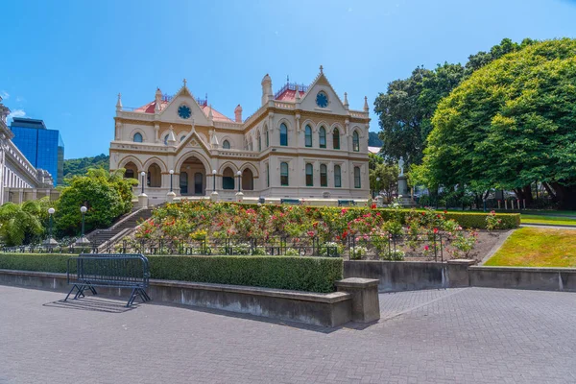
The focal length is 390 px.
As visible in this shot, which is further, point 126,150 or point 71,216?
point 126,150

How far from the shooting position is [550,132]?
26438 millimetres

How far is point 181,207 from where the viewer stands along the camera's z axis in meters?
24.4

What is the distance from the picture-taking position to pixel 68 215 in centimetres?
2683

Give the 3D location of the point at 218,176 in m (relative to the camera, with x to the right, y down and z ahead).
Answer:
(-7.57, -1.72, 42.41)

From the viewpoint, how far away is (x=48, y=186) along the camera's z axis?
69438mm

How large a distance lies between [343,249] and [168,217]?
12.5 metres

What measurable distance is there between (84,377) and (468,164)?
3005cm

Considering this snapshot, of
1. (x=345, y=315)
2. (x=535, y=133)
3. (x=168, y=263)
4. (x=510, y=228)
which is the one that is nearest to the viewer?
(x=345, y=315)

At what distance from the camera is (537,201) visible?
34.4 meters

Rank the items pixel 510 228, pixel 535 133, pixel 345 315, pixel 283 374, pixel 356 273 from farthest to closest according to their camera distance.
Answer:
1. pixel 535 133
2. pixel 510 228
3. pixel 356 273
4. pixel 345 315
5. pixel 283 374

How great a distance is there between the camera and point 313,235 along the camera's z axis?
1495 centimetres

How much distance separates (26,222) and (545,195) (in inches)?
1745

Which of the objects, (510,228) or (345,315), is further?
(510,228)

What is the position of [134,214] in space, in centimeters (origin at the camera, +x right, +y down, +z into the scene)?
(-1124, 166, 2861)

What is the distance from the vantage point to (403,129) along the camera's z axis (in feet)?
145

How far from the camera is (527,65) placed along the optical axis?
29.4 m

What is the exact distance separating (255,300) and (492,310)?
212 inches

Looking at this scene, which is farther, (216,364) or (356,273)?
(356,273)

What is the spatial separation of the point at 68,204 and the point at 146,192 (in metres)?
11.2

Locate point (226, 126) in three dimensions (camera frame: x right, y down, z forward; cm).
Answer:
(-779, -827, 4903)

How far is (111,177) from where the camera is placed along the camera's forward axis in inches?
1190

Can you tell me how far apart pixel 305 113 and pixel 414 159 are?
1363 cm
